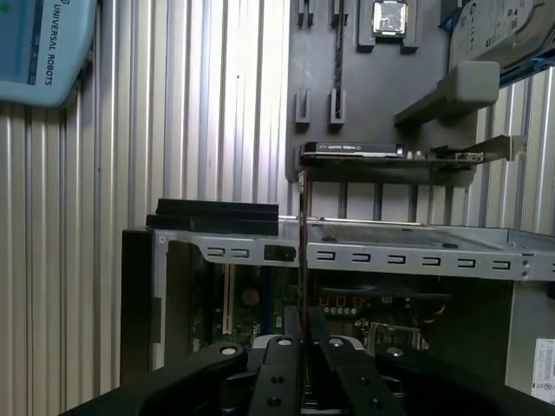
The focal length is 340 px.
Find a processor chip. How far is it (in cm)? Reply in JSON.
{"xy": [390, 12], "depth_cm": 35.0}
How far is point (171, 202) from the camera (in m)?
0.248
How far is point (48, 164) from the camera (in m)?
0.383
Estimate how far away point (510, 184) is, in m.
0.378
